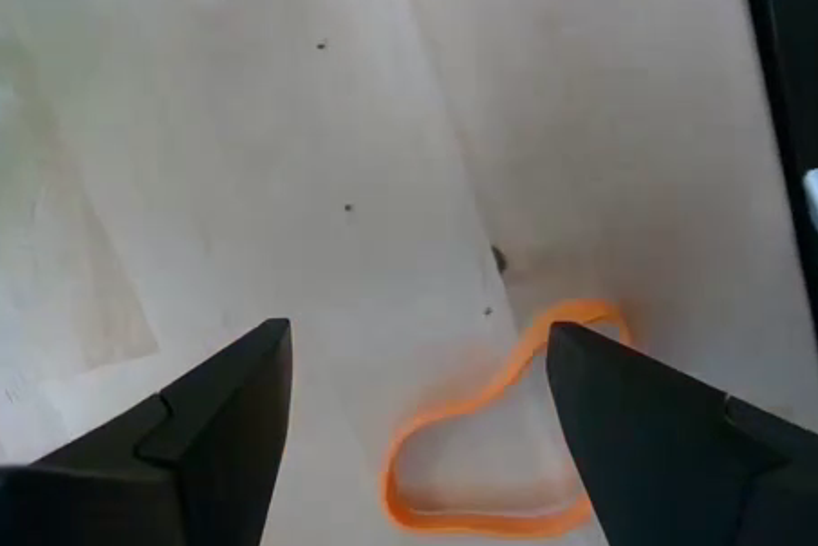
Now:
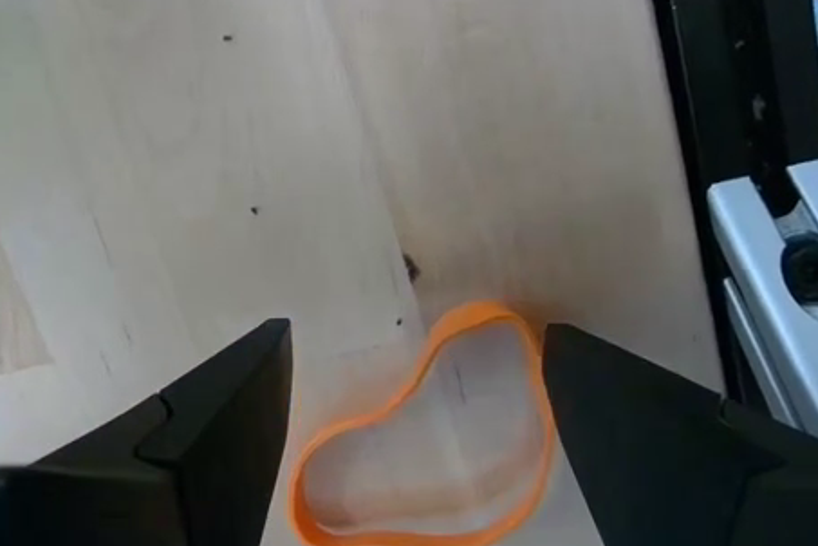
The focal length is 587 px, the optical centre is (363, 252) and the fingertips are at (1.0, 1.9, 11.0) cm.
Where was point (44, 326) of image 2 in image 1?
[152, 319]
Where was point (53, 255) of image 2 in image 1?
[160, 261]
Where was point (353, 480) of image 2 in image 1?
[444, 465]
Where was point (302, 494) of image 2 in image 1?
[394, 477]
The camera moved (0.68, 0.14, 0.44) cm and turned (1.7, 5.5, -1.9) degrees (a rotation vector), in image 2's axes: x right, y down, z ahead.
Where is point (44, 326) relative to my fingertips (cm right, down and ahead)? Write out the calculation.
Same point in image 1: (152, 319)
Lens distortion: small, but the point shifts too little to triangulate reliably
Estimated depth ≈ 12.5 cm
Right of the camera = (x - centre x) × depth / focal length = (44 - 363) × 12.5 / 587 = -6.8 cm
Down from the camera = (y - centre y) × depth / focal length = (326 - 252) × 12.5 / 587 = 1.6 cm
From the fingertips = (right, down, depth) - fingertips = (-6.8, 1.6, 12.5) - (1.0, 1.9, 11.0) = (-7.8, -0.3, 1.5) cm
Between the fingers? no
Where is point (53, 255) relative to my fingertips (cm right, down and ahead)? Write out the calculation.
Same point in image 1: (160, 261)
Lens distortion: small
Corrected for the turn = (160, 261) rotated by (-1.7, -5.5, 1.9) degrees = (94, 271)
Shift in x = 94 - 53 = 41 px
Pixels from centre = 94 - 363 = -269 px
Depth = (focal length × move right - pixels from centre × move ahead) / shift = (587 × 0.68 - (-269) × 0.44) / 41 = (399.16 - (-118.36)) / 41 = 517.52 / 41 = 12.6 cm
Right of the camera = (x - centre x) × depth / focal length = (53 - 363) × 12.6 / 587 = -6.7 cm
Down from the camera = (y - centre y) × depth / focal length = (255 - 252) × 12.6 / 587 = 0.1 cm
From the fingertips = (right, down, depth) - fingertips = (-6.7, 0.1, 12.6) - (1.0, 1.9, 11.0) = (-7.7, -1.8, 1.6) cm
Between the fingers? no
